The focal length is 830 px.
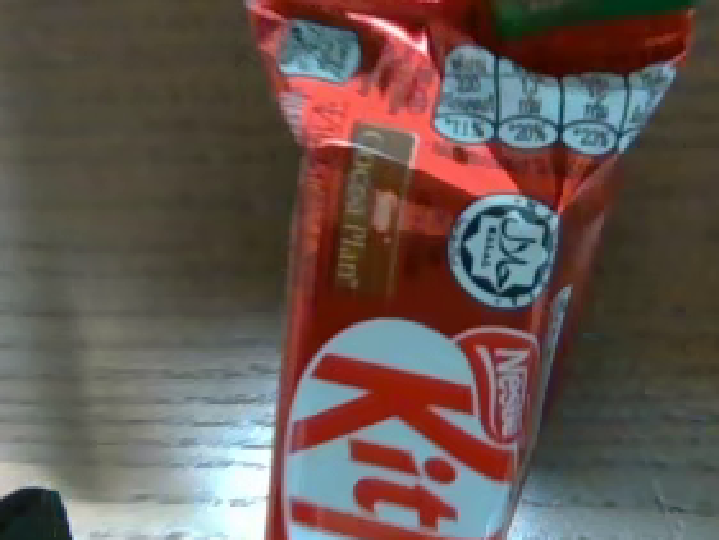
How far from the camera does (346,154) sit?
7.1cm

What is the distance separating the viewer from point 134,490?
0.11m

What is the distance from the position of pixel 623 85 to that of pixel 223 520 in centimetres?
7.1

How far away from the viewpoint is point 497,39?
6.8cm

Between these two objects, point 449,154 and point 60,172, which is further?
point 60,172

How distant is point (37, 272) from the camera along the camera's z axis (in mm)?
96

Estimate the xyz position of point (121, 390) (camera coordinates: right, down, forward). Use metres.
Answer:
(-0.028, 0.014, 0.101)

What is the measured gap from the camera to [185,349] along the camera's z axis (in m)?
0.10

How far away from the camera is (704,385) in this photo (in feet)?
0.30

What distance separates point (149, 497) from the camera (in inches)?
4.16

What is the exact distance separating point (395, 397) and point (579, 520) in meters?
0.04

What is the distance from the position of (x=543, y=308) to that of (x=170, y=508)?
5.9 cm

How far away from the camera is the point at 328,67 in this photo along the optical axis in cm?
7.1

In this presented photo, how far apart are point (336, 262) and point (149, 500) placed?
5.0 cm

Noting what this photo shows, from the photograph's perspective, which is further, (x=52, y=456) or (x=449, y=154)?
(x=52, y=456)

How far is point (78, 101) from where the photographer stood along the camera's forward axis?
0.09m

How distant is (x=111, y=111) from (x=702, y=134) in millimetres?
61

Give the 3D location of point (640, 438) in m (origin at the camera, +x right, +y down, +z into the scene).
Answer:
(0.032, 0.019, 0.094)

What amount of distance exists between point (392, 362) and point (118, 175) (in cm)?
3.9

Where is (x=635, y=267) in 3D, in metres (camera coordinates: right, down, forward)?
(0.030, 0.000, 0.087)

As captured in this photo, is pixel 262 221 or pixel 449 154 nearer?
pixel 449 154
